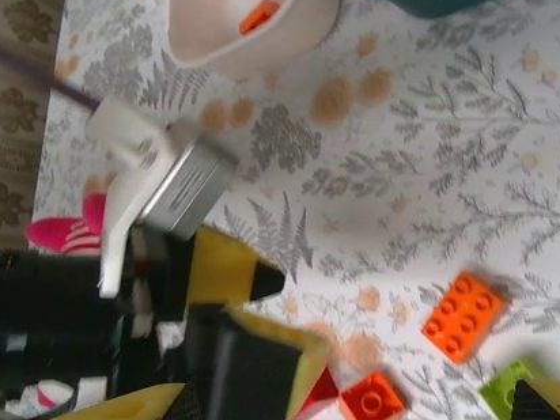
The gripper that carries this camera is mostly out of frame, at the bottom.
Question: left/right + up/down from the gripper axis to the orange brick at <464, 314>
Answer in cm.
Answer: It's 6.8 centimetres right and 12.3 centimetres down.

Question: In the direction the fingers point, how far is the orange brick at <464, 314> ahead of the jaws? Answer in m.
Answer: 0.190 metres along the approach axis.

